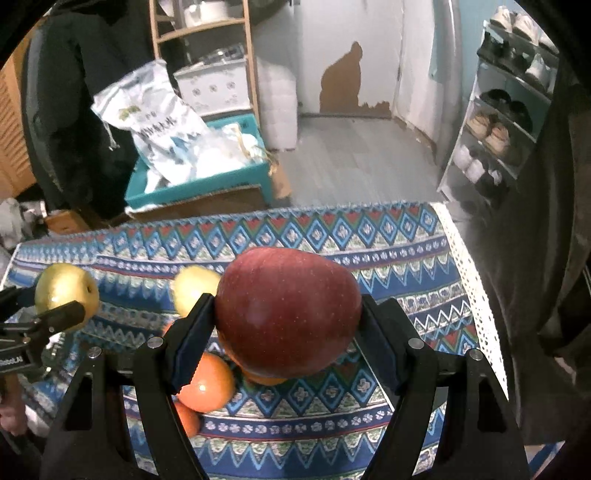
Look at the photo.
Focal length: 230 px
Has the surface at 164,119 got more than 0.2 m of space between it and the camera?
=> Yep
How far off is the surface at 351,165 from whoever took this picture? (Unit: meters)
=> 1.051 m
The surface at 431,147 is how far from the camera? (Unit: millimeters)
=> 1174 mm
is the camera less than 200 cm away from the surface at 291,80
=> Yep
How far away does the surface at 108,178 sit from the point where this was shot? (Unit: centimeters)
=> 56.0 cm
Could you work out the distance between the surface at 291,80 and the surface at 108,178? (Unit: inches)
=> 32.9 in
